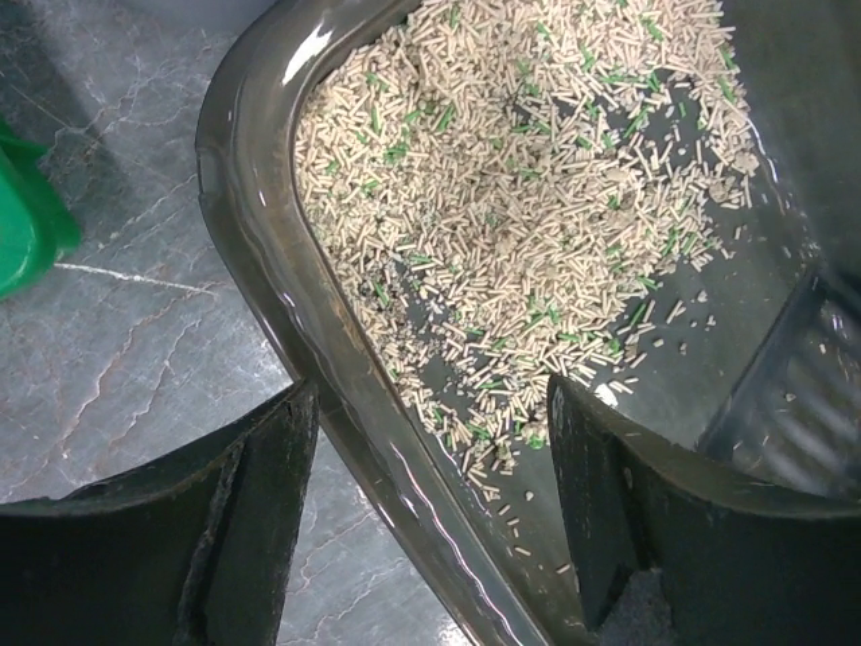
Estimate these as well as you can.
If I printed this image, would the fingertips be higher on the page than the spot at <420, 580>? Yes.
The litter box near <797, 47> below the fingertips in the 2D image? No.
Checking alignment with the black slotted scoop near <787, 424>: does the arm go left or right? The black slotted scoop near <787, 424>? right.
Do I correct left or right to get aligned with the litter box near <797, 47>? Right, that's it.
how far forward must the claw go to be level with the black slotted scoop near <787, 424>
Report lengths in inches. About 2.4 in, forward only.
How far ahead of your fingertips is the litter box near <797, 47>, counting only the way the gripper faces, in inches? Something like 6.1 in.
